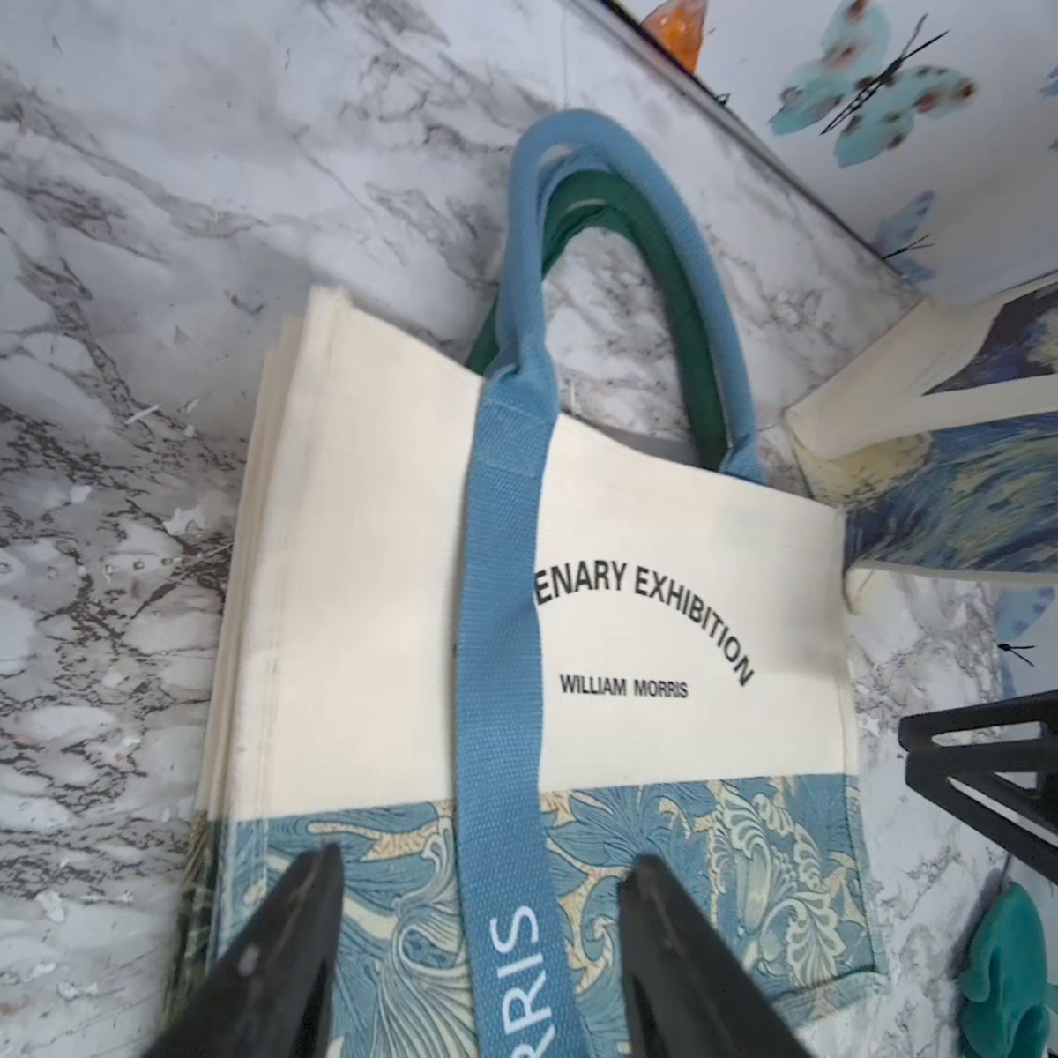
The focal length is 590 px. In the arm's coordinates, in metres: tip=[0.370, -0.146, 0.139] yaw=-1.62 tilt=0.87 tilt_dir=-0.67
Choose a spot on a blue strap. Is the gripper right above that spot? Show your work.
Blue strap: at (515, 931)
Where the gripper would land: (292, 786)
Offset right in the image ≈ 0.077 m
Offset up in the image ≈ -0.049 m
Image right, in the arm's axes = (cos(yaw), sin(yaw)) = (cos(-1.62), sin(-1.62)) = (-0.049, -0.999)
Image up, in the arm's axes = (-sin(yaw), cos(yaw)) = (0.999, -0.049)
Move = offset right × image right + offset up × image up = 0.077 × (-0.049, -0.999) + (-0.049) × (0.999, -0.049) = (-0.053, -0.075) m
Goal = tip + move = (0.370, -0.146) + (-0.053, -0.075) = (0.317, -0.221) m
Distance to move = √((-0.053)² + (-0.075)²) = 0.092 m
Lined up (within 0.02 m)? 0.092 ≥ 0.02, so no
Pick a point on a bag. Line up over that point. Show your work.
Bag: at (680, 597)
Where the gripper would land: (292, 786)
Offset right in the image ≈ 0.174 m
Offset up in the image ≈ 0.061 m
Image right, in the arm's axes = (cos(yaw), sin(yaw)) = (cos(-1.62), sin(-1.62)) = (-0.049, -0.999)
Image up, in the arm's axes = (-sin(yaw), cos(yaw)) = (0.999, -0.049)
Move = offset right × image right + offset up × image up = 0.174 × (-0.049, -0.999) + 0.061 × (0.999, -0.049) = (0.052, -0.177) m
Goal = tip + move = (0.370, -0.146) + (0.052, -0.177) = (0.422, -0.323) m
Distance to move = √(0.052² + (-0.177)²) = 0.184 m
Lined up before moving (within 0.02 m)? 0.184 ≥ 0.02, so no
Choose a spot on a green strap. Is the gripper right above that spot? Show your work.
Green strap: at (598, 200)
Where the gripper would land: (292, 786)
Offset right in the image ≈ 0.147 m
Offset up in the image ≈ 0.253 m
Image right, in the arm's axes = (cos(yaw), sin(yaw)) = (cos(-1.62), sin(-1.62)) = (-0.049, -0.999)
Image up, in the arm's axes = (-sin(yaw), cos(yaw)) = (0.999, -0.049)
Move = offset right × image right + offset up × image up = 0.147 × (-0.049, -0.999) + 0.253 × (0.999, -0.049) = (0.246, -0.159) m
Goal = tip + move = (0.370, -0.146) + (0.246, -0.159) = (0.616, -0.305) m
Distance to move = √(0.246² + (-0.159)²) = 0.293 m
Lined up (within 0.02 m)? 0.293 ≥ 0.02, so no
